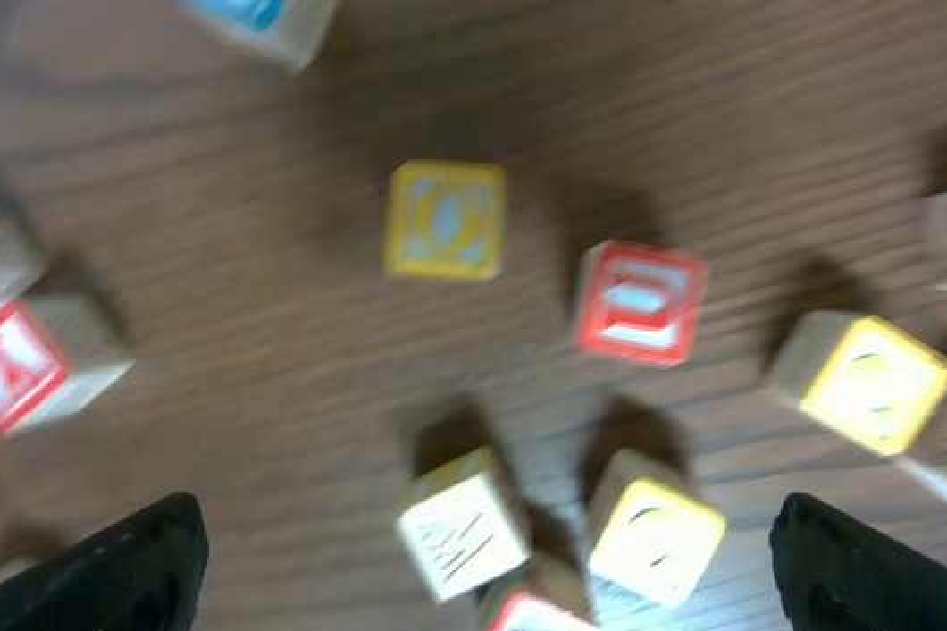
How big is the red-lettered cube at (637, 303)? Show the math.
True size ≈ 3.3 cm
Endpoints: (580, 292), (698, 315)
Size in the image = √((698 − 580)² + (315 − 292)²) = 120 px
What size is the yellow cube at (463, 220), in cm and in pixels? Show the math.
True size ≈ 3.3 cm
Endpoints: (391, 215), (505, 224)
Size in the image = √((505 − 391)² + (224 − 215)²) = 114 px
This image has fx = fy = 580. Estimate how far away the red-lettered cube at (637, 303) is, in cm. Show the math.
Depth = focal length × true size / size in the image = 580 × 3.3 / 120 = 15.9 cm
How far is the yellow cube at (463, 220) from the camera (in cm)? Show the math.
Depth = focal length × true size / size in the image = 580 × 3.3 / 114 = 16.8 cm
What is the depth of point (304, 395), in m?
0.20
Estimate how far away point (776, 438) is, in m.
0.19
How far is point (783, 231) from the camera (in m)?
0.19
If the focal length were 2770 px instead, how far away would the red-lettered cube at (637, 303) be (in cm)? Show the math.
Depth = focal length × true size / size in the image = 2770 × 3.3 / 120 = 76.2 cm
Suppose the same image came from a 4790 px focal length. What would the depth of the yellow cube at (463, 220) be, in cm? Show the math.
Depth = focal length × true size / size in the image = 4790 × 3.3 / 114 = 138.7 cm
